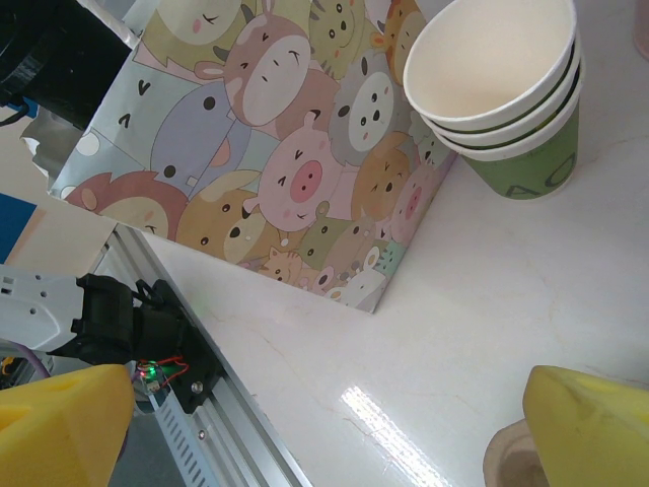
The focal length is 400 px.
### Along the viewing direction, how far away is point column 314, row 138 in inches?
8.9 inches.

### What's the range from the camera to point column 457, row 226 in inches?
13.4 inches.

### I want to know how far point column 484, row 394 is from point column 73, row 327. (in inches)
14.5 inches.

### does point column 136, row 276 sit closer to the lens than point column 429, row 405 does
No.

### Give me the range from the camera to point column 484, row 394. (in inches)
11.4 inches.

### Is point column 83, row 123 nearer the camera than point column 73, row 327 is?
Yes.

